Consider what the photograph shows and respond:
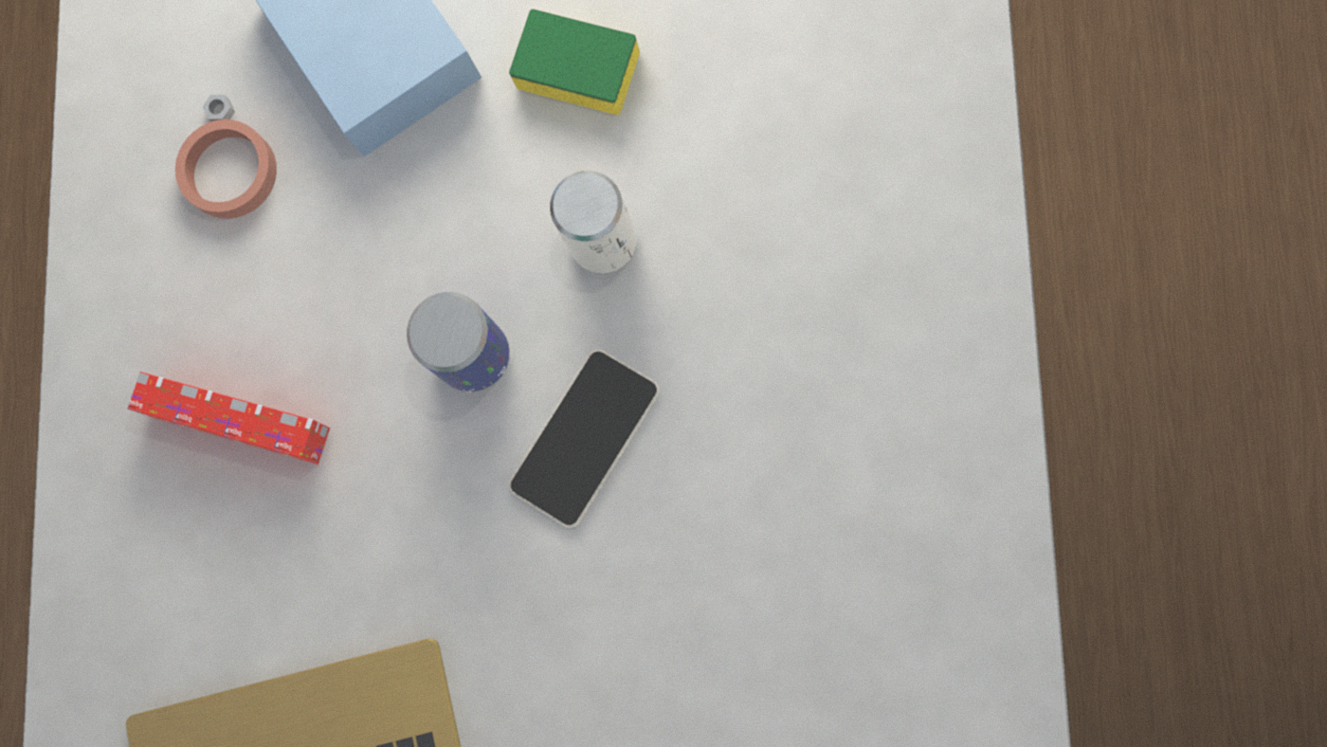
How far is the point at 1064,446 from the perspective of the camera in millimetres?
2205

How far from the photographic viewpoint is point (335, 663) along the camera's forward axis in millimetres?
1378

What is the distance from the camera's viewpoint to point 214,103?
1501 millimetres

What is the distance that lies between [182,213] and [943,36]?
0.78 meters

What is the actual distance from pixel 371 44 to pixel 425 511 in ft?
1.49

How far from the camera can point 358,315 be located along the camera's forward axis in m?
1.45

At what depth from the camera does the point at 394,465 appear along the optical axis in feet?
4.65

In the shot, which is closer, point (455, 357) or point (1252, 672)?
point (455, 357)

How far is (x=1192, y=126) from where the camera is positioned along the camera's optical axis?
2.28m

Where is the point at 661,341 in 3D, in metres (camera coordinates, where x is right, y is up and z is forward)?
(-0.002, 0.030, 1.416)

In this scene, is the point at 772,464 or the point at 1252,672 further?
the point at 1252,672

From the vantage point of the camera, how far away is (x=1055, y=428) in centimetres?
221.1

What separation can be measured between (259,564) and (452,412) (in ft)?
0.77

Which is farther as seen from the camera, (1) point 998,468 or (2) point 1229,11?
(2) point 1229,11

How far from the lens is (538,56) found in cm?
144.0

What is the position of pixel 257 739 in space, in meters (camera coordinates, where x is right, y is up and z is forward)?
(-0.376, -0.339, 1.370)
